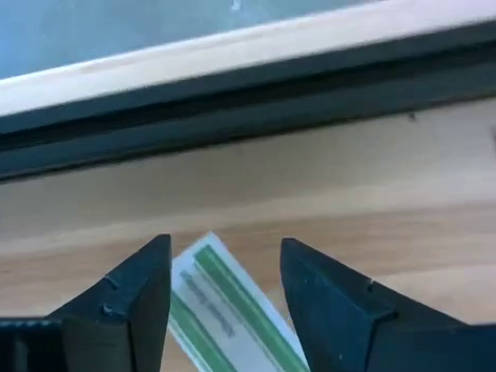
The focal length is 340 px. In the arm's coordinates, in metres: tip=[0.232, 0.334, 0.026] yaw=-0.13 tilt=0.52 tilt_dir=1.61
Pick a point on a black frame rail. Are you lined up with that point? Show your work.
Black frame rail: pixel (195, 100)
Where the gripper would land: (230, 251)
Offset right in the picture ≈ -0.010 m
Offset up in the picture ≈ 0.048 m
Picture right, in the arm's axes = (cos(yaw), sin(yaw)) = (cos(-0.13), sin(-0.13)) = (0.992, -0.130)
Picture up, in the arm's axes = (-sin(yaw), cos(yaw)) = (0.130, 0.992)
Move = offset right × picture right + offset up × picture up = -0.010 × (0.992, -0.130) + 0.048 × (0.130, 0.992) = (-0.004, 0.049) m
Target = tip + move = (0.232, 0.334) + (-0.004, 0.049) = (0.228, 0.383) m
Length of the move = √((-0.004)² + 0.049²) = 0.049 m
Lined up (within 0.02 m)? 0.049 ≥ 0.02, so no
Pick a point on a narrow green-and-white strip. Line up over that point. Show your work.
Narrow green-and-white strip: pixel (221, 309)
Where the gripper would land: (230, 251)
Offset right in the picture ≈ -0.004 m
Offset up in the picture ≈ -0.020 m
Picture right, in the arm's axes = (cos(yaw), sin(yaw)) = (cos(-0.13), sin(-0.13)) = (0.992, -0.130)
Picture up, in the arm's axes = (-sin(yaw), cos(yaw)) = (0.130, 0.992)
Move = offset right × picture right + offset up × picture up = -0.004 × (0.992, -0.130) + (-0.020) × (0.130, 0.992) = (-0.007, -0.019) m
Target = tip + move = (0.232, 0.334) + (-0.007, -0.019) = (0.225, 0.315) m
Length of the move = √((-0.007)² + (-0.019)²) = 0.02025 m
Lined up to begin with (within 0.02 m)? 0.02025 ≥ 0.02, so no
